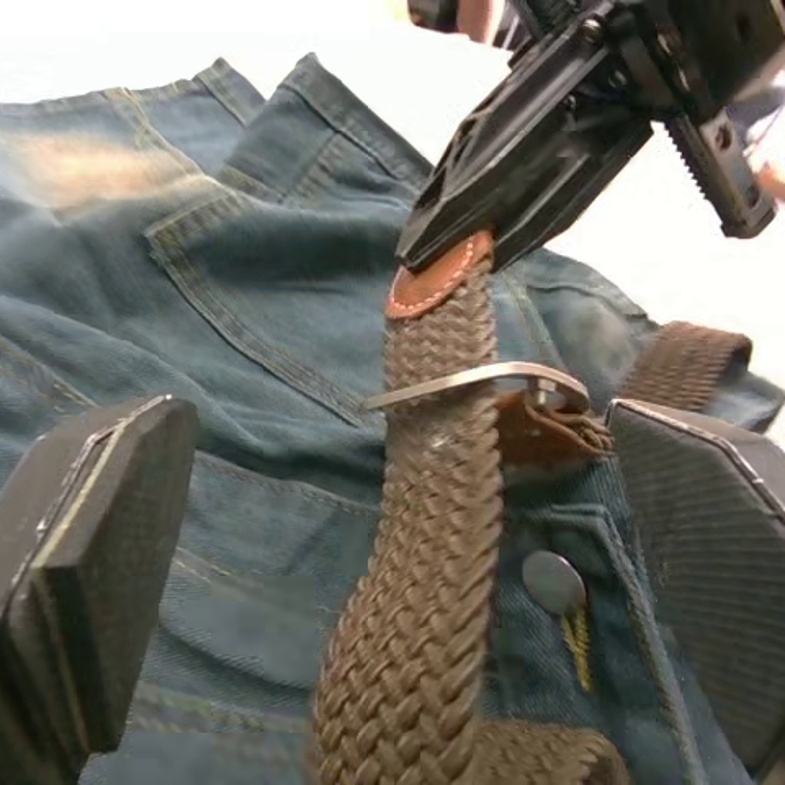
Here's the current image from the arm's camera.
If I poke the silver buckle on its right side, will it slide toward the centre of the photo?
yes
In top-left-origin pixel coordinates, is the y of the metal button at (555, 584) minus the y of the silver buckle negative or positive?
positive
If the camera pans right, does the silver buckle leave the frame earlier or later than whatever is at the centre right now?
later
